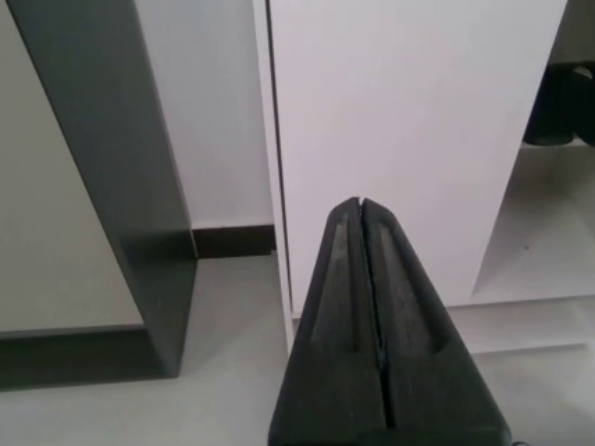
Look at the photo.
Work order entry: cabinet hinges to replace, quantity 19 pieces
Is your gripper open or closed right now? It looks closed, with the fingers together.
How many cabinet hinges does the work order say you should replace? 19 pieces
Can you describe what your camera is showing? My dark gripper fingers point toward a white cabinet panel, with an open white shelf holding something black on the right, a grey and beige cabinet on the left, and a pale floor below.
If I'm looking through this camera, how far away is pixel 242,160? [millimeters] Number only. 810
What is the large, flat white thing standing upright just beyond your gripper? It looks like a white cabinet door or panel.
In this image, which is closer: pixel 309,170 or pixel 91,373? pixel 309,170
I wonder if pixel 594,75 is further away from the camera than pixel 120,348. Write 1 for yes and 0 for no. 0
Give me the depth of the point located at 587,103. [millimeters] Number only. 572
